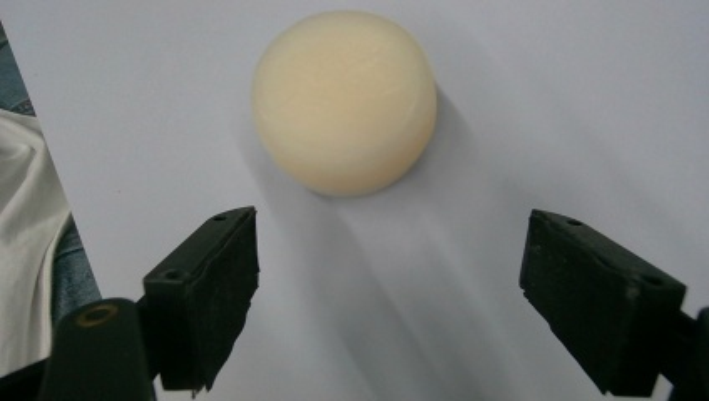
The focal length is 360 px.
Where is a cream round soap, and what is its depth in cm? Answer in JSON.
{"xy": [343, 89], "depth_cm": 12.1}
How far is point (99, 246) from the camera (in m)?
0.151
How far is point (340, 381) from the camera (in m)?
0.129
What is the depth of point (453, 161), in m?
0.146
